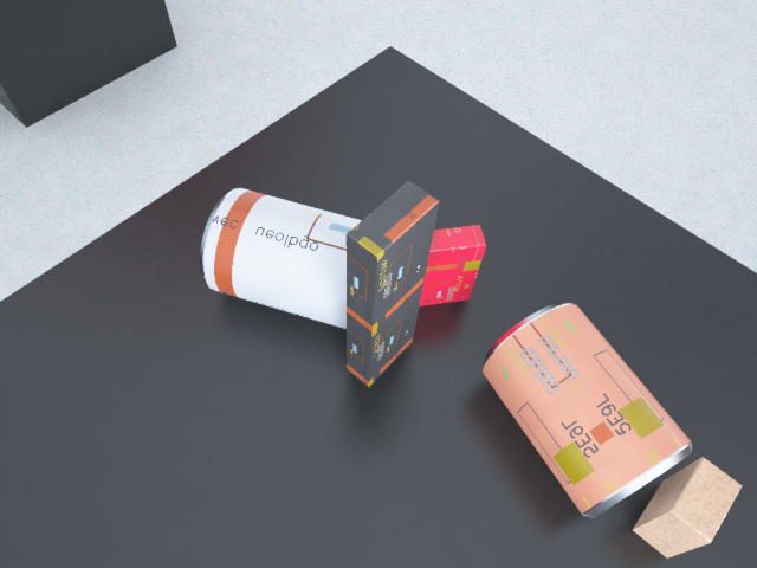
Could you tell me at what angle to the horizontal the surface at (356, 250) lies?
89 deg
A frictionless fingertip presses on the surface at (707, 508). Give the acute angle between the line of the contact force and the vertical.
0 deg
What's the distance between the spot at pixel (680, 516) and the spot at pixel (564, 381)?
90 millimeters
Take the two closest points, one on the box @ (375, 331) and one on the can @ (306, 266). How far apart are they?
8 millimeters
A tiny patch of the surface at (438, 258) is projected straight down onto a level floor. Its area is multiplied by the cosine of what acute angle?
90 deg
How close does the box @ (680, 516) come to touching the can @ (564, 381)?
5 millimeters
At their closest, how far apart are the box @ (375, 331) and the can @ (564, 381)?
51 millimeters
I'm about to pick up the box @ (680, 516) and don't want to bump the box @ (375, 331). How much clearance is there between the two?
180 millimeters
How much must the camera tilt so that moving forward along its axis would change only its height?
33 deg
